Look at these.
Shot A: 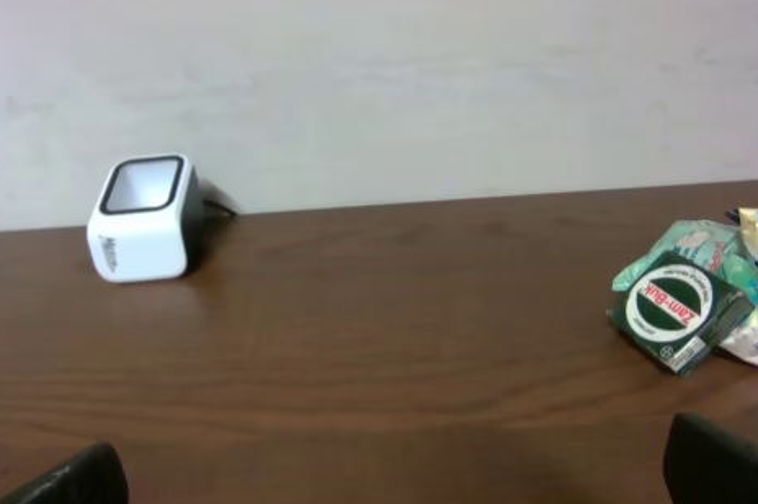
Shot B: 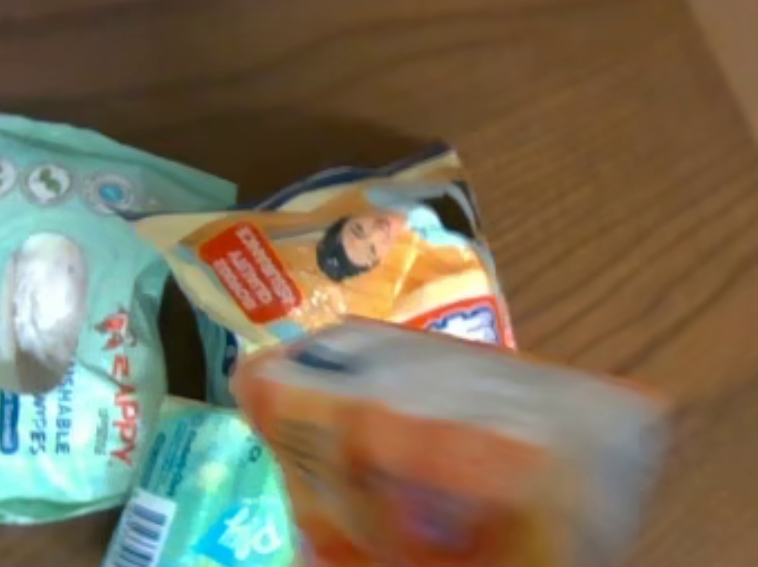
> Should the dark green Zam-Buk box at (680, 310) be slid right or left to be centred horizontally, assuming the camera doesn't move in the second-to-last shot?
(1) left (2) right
(1) left
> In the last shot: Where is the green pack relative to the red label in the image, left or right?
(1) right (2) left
(2) left
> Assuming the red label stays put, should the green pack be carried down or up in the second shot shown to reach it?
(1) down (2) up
(2) up
